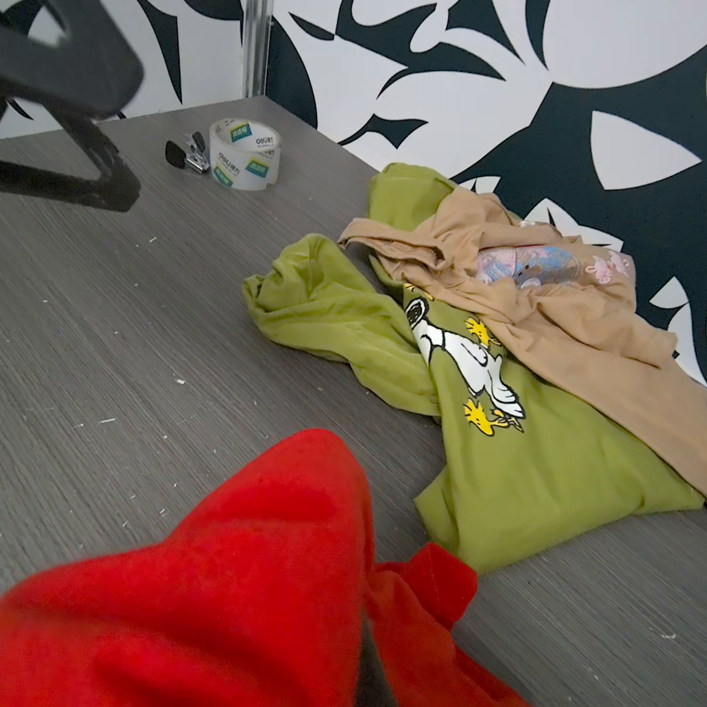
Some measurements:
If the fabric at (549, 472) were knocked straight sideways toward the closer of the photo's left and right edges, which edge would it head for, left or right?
Right
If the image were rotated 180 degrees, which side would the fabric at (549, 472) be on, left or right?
Left
